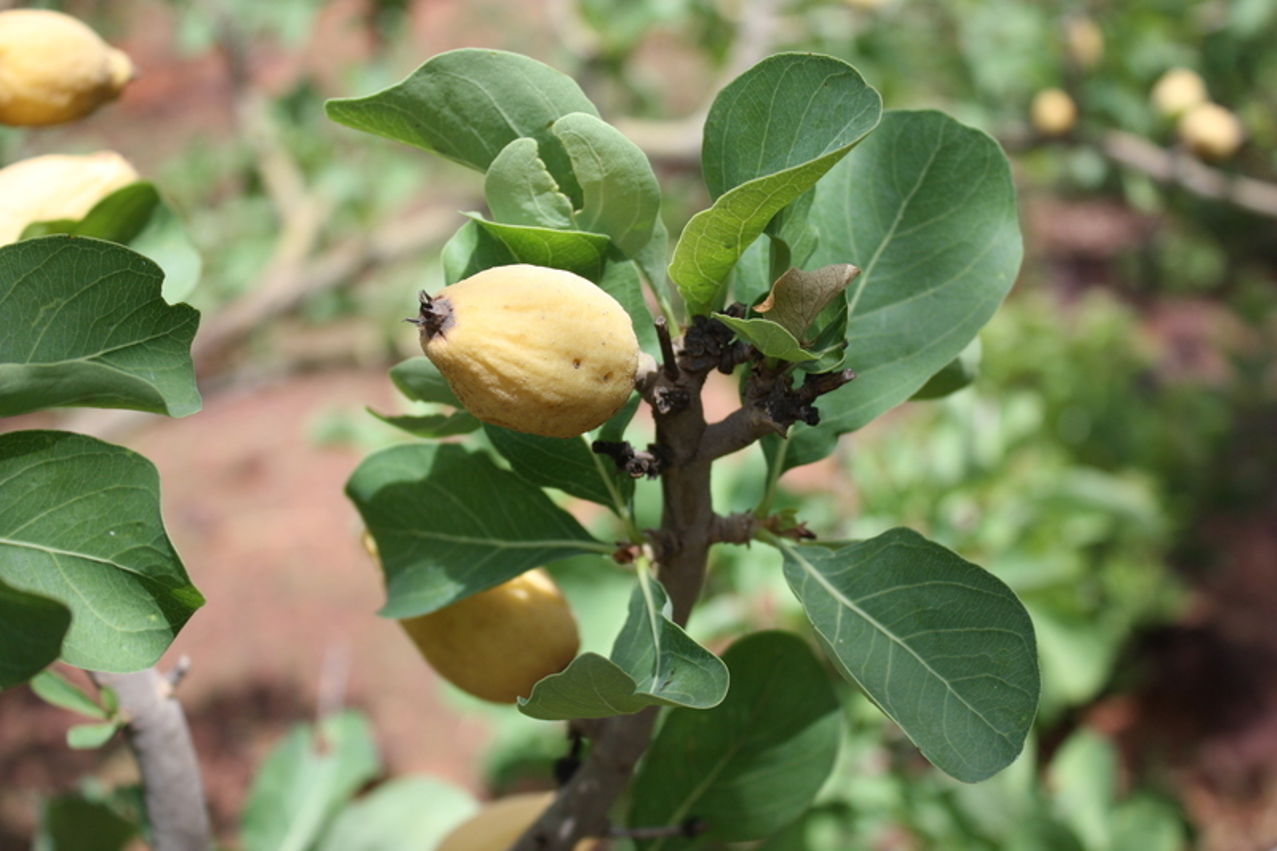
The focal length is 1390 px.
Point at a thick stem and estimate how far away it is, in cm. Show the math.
Position in the image: (683, 593)
Opposite edges: (569, 847), (707, 368)
Apparent size = √((707 - 569)² + (847 - 368)²) = 498 px
Actual size ≈ 12.2 cm
Depth = focal length · actual size / apparent size = 1390 · 12.2 / 498 = 34.1 cm
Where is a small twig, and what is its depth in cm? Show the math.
Position in the image: (163, 759)
Opposite edges: (136, 672), (192, 850)
Apparent size = √((192 - 136)² + (850 - 672)²) = 187 px
Actual size ≈ 5.0 cm
Depth = focal length · actual size / apparent size = 1390 · 5.0 / 187 = 37.2 cm
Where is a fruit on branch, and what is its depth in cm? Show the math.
Position in the image: (532, 348)
Opposite edges: (411, 320), (632, 379)
Apparent size = √((632 - 411)² + (379 - 320)²) = 229 px
Actual size ≈ 4.7 cm
Depth = focal length · actual size / apparent size = 1390 · 4.7 / 229 = 28.5 cm
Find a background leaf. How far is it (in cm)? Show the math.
Position in the image: (913, 256)
Opposite edges: (808, 457), (952, 118)
Apparent size = √((952 - 808)² + (457 - 118)²) = 368 px
Actual size ≈ 9.2 cm
Depth = focal length · actual size / apparent size = 1390 · 9.2 / 368 = 34.7 cm
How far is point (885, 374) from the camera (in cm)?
34.4
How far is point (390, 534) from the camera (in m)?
0.362
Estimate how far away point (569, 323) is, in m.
0.284
